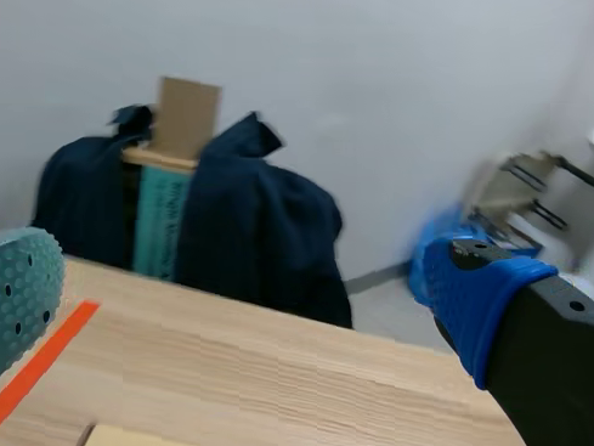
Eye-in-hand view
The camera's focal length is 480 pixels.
Input: Estimate how far from the lens the spot at pixel (527, 181) is.
A: 4.3 ft
B: 3.0 ft
C: 6.0 ft
Output: C
Input: The spot at pixel (434, 68) and the spot at pixel (526, 92): which of them is farther from the lens?
A: the spot at pixel (526, 92)
B: the spot at pixel (434, 68)
Output: A
Input: Depth of the spot at pixel (554, 203) from the viewer?
A: 4.1 ft
B: 7.5 ft
Output: B
Input: Who's farther from the camera here, the spot at pixel (152, 207) or the spot at pixel (420, 327)?
A: the spot at pixel (420, 327)
B: the spot at pixel (152, 207)
Output: A
